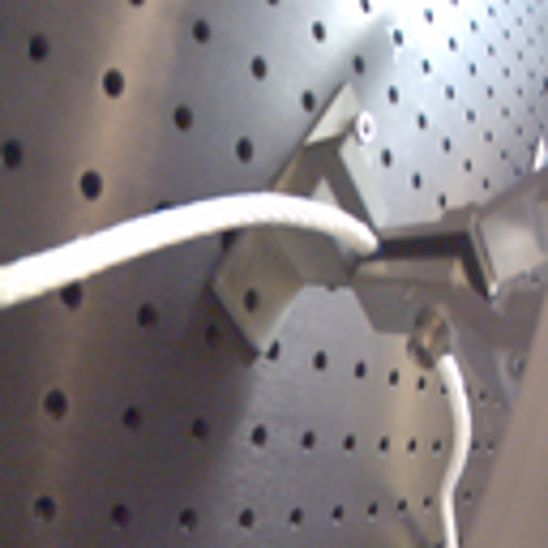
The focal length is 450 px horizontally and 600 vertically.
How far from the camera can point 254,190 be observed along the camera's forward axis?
0.513 ft

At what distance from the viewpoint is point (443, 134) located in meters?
0.230

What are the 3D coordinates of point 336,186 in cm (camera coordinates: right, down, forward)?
(2.0, -2.4, 15.5)

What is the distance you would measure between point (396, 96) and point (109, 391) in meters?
0.162

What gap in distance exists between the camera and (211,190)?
14.6 cm

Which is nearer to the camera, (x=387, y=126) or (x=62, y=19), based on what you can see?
(x=62, y=19)

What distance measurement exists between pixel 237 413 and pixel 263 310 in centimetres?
2.9

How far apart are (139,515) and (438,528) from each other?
187 mm

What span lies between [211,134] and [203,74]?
0.016 m

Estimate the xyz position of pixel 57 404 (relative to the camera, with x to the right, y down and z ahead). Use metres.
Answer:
(-0.067, 0.029, 0.125)

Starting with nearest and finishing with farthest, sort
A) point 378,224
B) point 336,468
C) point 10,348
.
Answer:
1. point 10,348
2. point 378,224
3. point 336,468

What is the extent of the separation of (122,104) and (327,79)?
3.40 inches

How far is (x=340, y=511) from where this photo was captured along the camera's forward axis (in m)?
0.190

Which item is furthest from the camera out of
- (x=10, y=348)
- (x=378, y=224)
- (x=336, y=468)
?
(x=336, y=468)

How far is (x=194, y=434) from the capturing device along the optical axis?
152mm

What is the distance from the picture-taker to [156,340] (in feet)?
0.445

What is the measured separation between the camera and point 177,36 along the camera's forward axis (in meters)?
0.136

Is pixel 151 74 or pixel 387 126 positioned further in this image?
pixel 387 126

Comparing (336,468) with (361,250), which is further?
(336,468)

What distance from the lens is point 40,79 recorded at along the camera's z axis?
111 millimetres

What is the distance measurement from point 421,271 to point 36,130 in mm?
108

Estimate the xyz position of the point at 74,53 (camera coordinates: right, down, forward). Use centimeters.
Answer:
(-5.9, -4.9, 11.6)

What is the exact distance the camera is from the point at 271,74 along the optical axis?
15.9 centimetres
